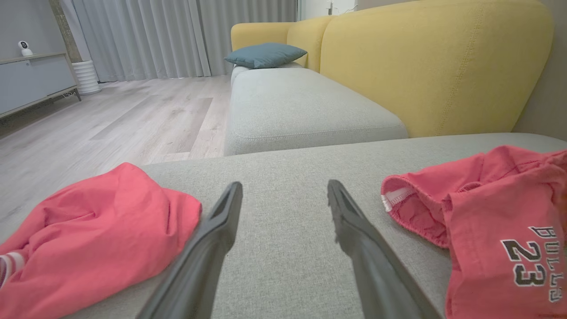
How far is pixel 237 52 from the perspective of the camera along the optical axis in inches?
67.57

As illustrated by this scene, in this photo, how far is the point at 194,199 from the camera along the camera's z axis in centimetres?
26.2

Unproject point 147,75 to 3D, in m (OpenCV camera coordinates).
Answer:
(-2.098, -1.295, 3.338)

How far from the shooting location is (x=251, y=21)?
3270 mm

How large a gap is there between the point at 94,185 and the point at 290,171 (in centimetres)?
26.9

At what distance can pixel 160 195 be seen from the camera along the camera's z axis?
0.24 meters

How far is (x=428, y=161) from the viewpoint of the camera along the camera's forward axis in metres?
0.37

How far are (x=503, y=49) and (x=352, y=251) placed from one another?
29.39 inches

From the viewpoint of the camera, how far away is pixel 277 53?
1.61 meters

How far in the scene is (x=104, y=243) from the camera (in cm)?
18.0

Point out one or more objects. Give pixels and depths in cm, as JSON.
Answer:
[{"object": "blue pillow", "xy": [264, 53], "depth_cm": 159.4}, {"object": "yellow backrest", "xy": [434, 66], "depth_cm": 60.8}, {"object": "garment", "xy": [487, 208], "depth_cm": 17.5}]

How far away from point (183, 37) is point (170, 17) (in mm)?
285

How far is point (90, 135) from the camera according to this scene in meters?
1.48

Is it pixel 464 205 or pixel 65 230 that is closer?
pixel 464 205

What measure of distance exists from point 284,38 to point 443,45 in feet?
7.67

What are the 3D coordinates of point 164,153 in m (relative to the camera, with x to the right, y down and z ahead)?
(-0.687, -0.036, 1.243)

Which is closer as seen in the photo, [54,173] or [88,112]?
[54,173]
